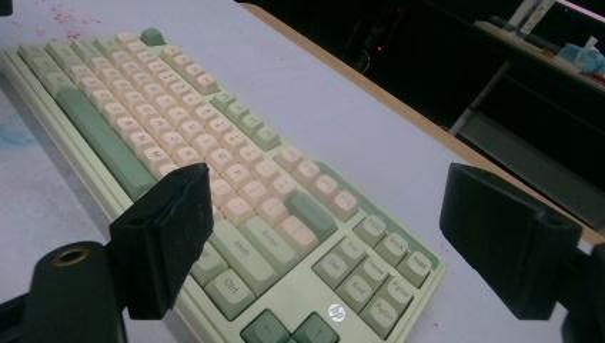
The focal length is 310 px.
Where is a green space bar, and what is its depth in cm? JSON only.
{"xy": [129, 172], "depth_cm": 19.7}
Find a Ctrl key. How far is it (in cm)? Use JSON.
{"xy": [230, 293], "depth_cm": 16.1}
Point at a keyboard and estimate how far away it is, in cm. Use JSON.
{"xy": [314, 272], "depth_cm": 19.2}
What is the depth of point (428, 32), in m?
1.64
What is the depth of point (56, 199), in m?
0.20
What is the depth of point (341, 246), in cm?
20.0
